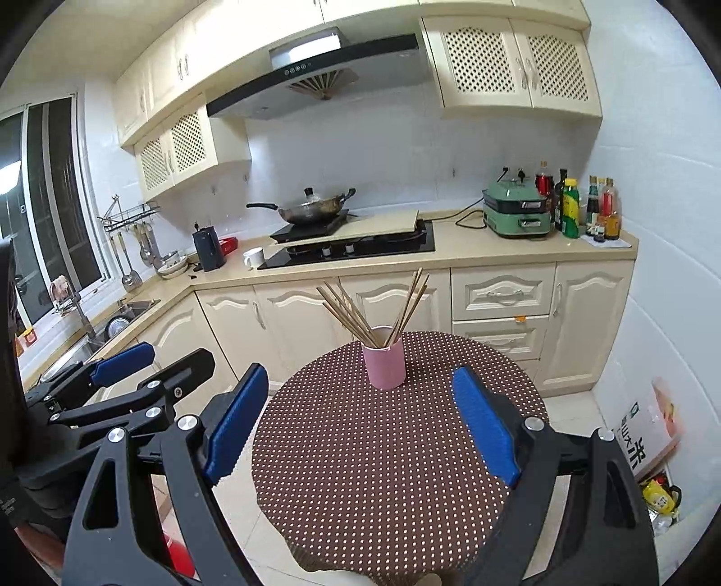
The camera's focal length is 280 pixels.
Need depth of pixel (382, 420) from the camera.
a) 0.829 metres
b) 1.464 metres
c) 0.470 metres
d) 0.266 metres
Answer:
c
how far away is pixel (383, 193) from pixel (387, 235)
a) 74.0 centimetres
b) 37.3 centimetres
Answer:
b
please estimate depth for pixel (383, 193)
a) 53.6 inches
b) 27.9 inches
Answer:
a
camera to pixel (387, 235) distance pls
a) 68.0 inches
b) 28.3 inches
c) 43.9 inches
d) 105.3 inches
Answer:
c
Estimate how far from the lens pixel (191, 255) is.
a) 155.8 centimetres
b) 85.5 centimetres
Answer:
a
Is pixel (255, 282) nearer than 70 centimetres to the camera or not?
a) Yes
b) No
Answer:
b
